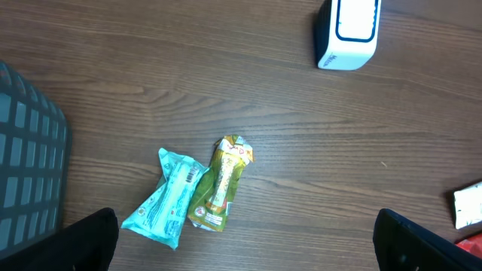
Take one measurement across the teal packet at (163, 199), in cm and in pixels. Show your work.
True size ≈ 12.2 cm
Opposite edges: (148, 237), (183, 155)
Apparent size = √((183 − 148)² + (237 − 155)²) = 89 px
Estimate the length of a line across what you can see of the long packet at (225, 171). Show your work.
True size ≈ 14.3 cm
Opposite edges: (201, 227), (241, 138)
Apparent size = √((241 − 201)² + (227 − 138)²) = 98 px
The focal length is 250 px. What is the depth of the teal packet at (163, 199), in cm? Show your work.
Distance = focal length × true size ÷ apparent size = 250 × 12.2 ÷ 89 = 34.3 cm
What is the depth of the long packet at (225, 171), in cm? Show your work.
Distance = focal length × true size ÷ apparent size = 250 × 14.3 ÷ 98 = 36.5 cm
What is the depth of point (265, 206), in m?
0.397
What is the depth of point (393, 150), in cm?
45.6
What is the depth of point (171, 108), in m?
0.400
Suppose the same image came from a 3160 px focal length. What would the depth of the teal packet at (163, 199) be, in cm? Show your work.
Distance = focal length × true size ÷ apparent size = 3160 × 12.2 ÷ 89 = 433.2 cm
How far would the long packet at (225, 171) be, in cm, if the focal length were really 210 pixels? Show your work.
Distance = focal length × true size ÷ apparent size = 210 × 14.3 ÷ 98 = 30.6 cm
